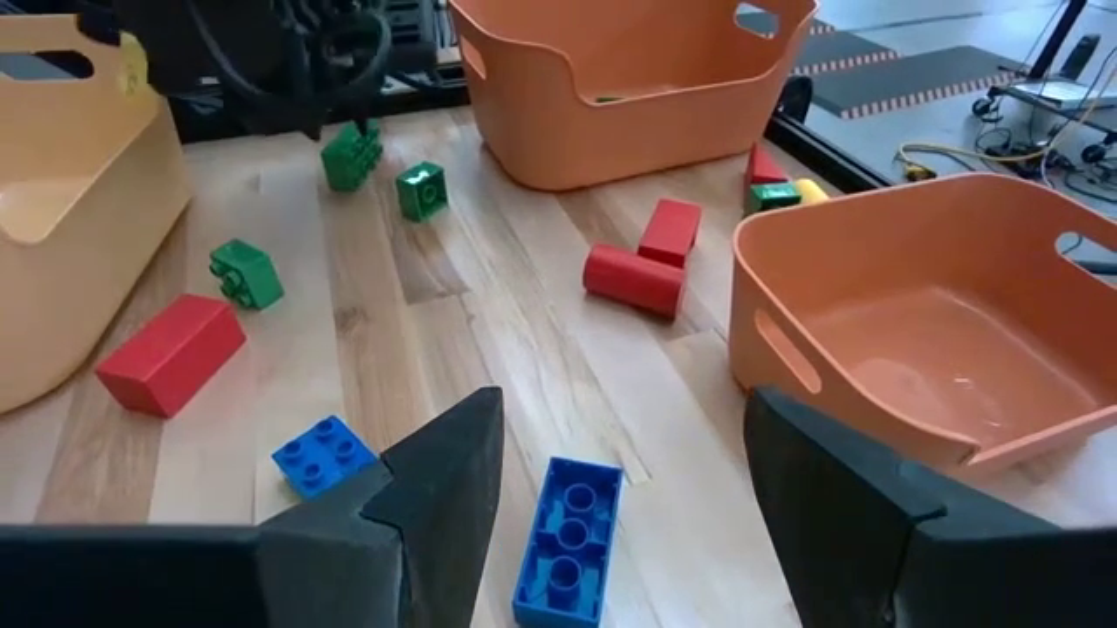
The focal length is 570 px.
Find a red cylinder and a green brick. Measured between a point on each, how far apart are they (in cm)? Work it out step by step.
Red cylinder: at (625, 278), depth ≈ 34.5 cm
Green brick: at (241, 267), depth ≈ 33.0 cm
Offset across the image ≈ 22.7 cm
Depth offset = 34.5 − 33.0 = 1.5 cm
Straight-line distance = √(offset across the image² + depth offset²) = √(22.7² + 1.5²) = 22.7 cm
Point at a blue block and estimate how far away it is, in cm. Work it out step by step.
Position in the image: (564, 569)
Edges: (529, 539), (610, 554)
Apparent size = √((610 − 529)² + (554 − 539)²) = 82 px
True size ≈ 3.2 cm
Depth = focal length × true size / apparent size = 570 × 3.2 / 82 = 22.2 cm
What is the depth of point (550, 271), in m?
0.383
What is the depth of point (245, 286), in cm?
33.7
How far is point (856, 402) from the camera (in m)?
0.209
